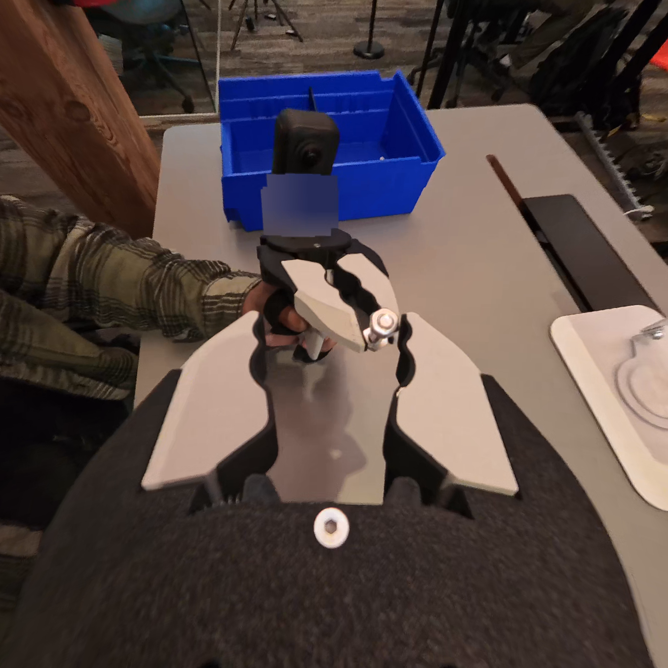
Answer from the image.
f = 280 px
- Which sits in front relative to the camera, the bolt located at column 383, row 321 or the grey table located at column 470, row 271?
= bolt
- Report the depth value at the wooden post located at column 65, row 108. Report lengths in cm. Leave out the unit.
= 48.8
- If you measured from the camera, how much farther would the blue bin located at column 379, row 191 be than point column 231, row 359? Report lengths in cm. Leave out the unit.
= 29.9
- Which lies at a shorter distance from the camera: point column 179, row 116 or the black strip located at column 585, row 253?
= black strip located at column 585, row 253
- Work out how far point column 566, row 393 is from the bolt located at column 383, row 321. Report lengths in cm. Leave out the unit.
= 33.0
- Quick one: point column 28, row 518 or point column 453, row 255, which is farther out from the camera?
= point column 453, row 255
